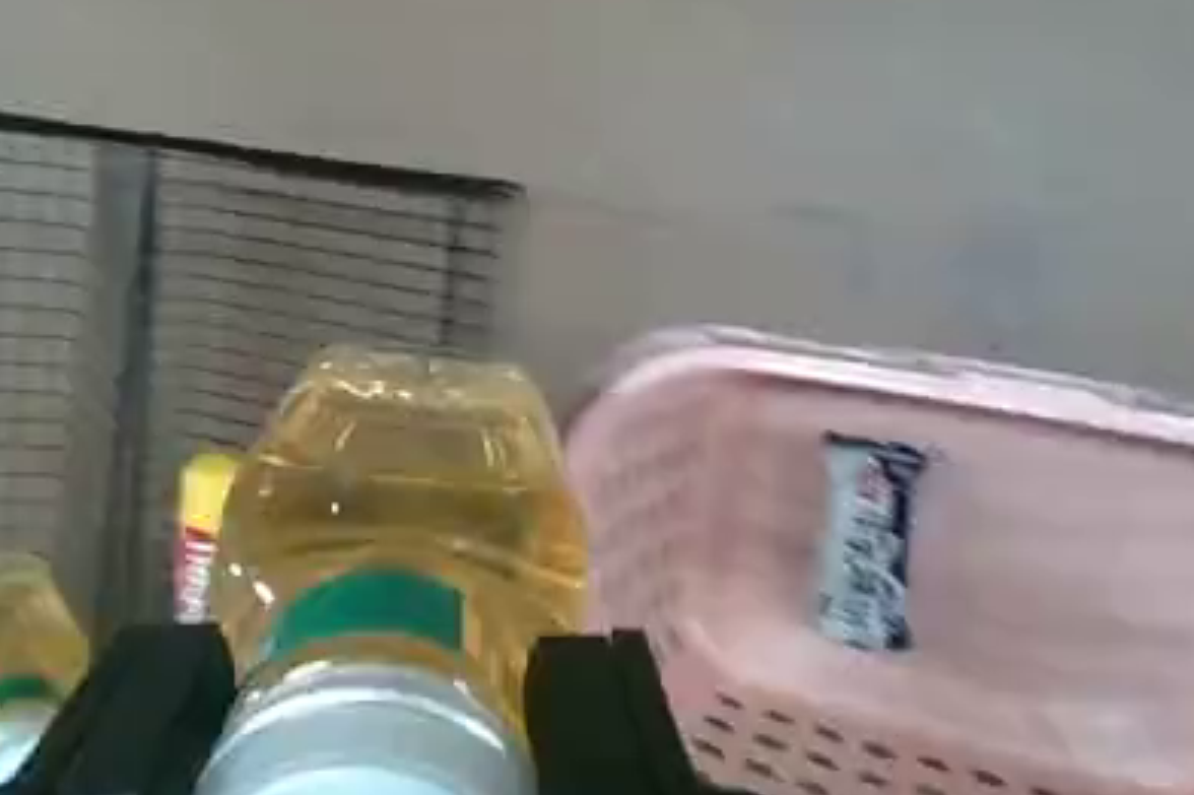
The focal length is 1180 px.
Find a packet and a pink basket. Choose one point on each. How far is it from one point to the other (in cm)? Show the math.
Packet: pixel (869, 543), depth ≈ 50.3 cm
Pink basket: pixel (1064, 753), depth ≈ 49.5 cm
Difference in the image plane ≈ 11.9 cm
Depth difference = 50.3 − 49.5 = 0.8 cm
Total distance = √(difference in the image plane² + depth difference²) = √(11.9² + 0.8²) = 11.9 cm
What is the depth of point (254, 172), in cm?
64.3
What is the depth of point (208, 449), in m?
0.66
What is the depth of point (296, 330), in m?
0.64
